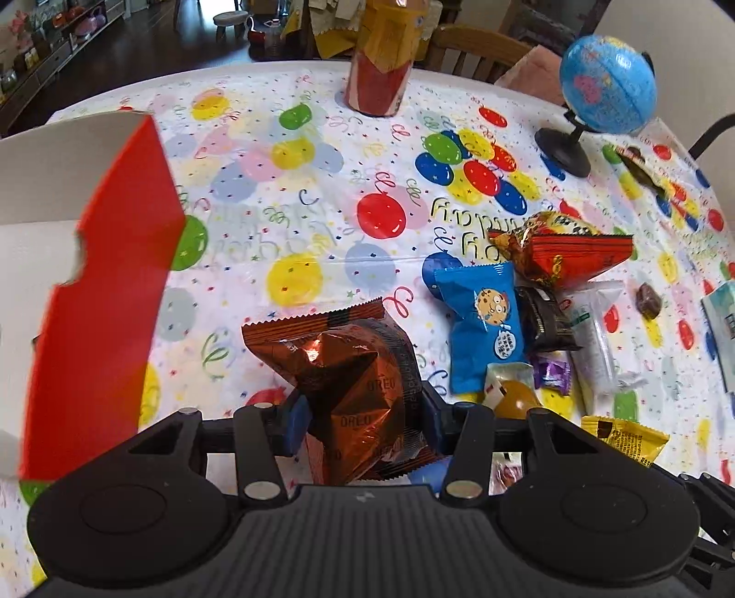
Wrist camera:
How far away from the viewer does the copper-brown Oreo packet at column 348, row 377 sit, in mm? Just the number. 123
I'd like the distance from the camera to point column 242, row 529. Answer in mm. Just the number. 47
the camera and point column 410, row 417 more than 300 mm apart? nope
Seen from the camera, which is farther off, point column 545, row 46 or point column 580, row 119? point column 545, row 46
